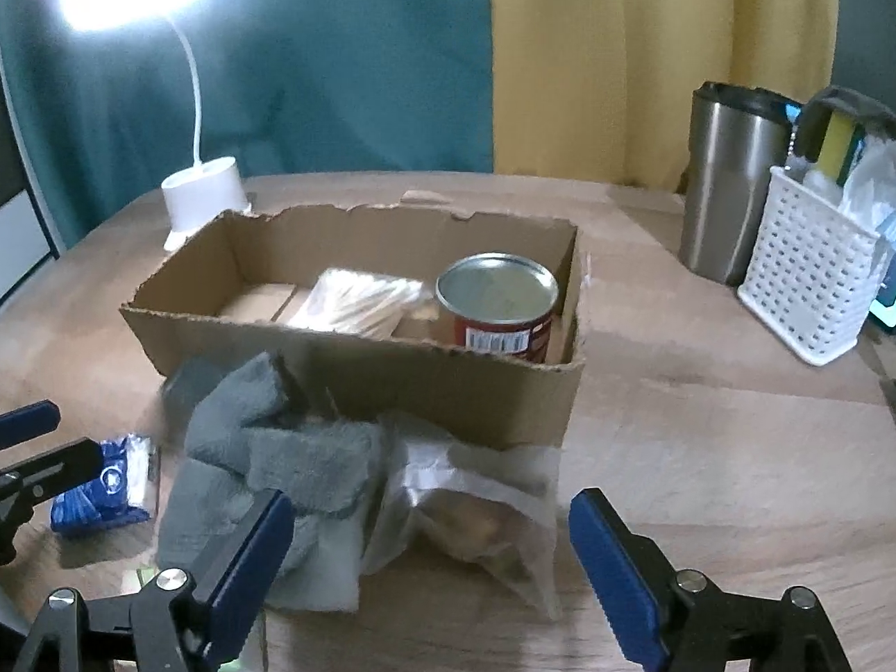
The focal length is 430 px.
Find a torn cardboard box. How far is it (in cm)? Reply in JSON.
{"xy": [222, 299], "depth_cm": 30.1}
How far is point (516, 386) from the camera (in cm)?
16.2
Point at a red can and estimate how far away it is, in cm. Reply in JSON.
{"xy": [500, 299], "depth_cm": 18.2}
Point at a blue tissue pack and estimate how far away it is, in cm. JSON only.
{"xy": [122, 493], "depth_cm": 17.4}
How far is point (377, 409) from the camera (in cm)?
20.1
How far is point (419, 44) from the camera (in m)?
0.38
